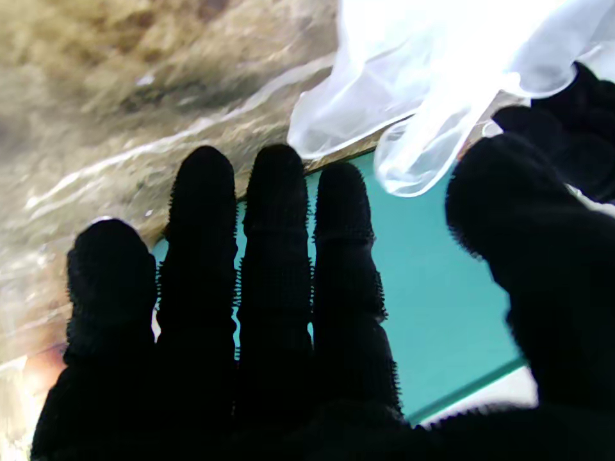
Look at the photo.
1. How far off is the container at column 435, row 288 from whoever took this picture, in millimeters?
212
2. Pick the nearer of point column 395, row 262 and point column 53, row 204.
point column 53, row 204
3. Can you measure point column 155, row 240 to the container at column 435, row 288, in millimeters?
172
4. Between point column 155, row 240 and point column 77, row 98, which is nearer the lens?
point column 77, row 98
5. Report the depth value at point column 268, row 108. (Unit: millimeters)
135
